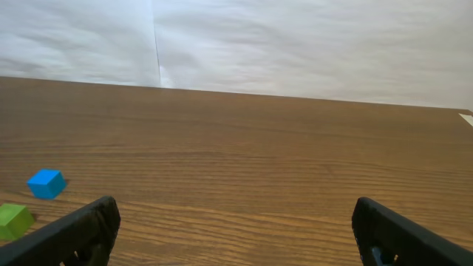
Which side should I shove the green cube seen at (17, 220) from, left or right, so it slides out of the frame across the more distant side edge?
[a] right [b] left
b
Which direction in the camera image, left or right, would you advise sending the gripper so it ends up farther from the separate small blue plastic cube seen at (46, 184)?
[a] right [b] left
a
